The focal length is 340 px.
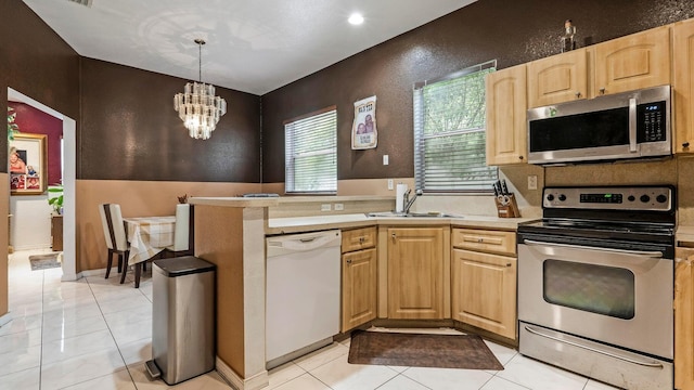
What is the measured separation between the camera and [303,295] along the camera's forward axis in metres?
2.22

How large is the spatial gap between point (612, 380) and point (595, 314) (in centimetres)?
37

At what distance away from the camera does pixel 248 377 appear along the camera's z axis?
75.7 inches

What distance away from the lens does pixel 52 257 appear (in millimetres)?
5566

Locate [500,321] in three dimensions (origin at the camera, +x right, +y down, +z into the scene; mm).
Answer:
(1081, 890, 2426)

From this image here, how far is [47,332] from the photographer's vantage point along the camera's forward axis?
271 cm

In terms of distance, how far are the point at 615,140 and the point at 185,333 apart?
2837 millimetres

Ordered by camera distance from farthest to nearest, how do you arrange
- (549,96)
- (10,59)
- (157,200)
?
1. (157,200)
2. (10,59)
3. (549,96)

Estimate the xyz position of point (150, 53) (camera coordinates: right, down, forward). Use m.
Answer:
(-2.41, -1.73, 4.21)

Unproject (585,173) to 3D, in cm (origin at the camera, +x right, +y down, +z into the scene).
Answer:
(171, -15, 247)

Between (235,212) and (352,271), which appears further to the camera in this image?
(352,271)

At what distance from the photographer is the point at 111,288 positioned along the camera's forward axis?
12.7ft

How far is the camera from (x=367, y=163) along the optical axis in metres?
4.04

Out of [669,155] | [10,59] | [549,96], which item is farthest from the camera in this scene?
[10,59]

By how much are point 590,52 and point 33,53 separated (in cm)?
473

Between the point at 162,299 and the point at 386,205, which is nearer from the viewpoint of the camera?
the point at 162,299

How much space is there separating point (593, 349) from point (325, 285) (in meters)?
1.65

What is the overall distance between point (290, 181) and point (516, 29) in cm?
361

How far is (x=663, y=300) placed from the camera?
1796mm

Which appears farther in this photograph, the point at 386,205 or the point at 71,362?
the point at 386,205

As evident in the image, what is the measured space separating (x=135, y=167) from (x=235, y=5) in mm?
2793

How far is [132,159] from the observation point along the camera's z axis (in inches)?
185

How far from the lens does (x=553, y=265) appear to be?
2189 millimetres
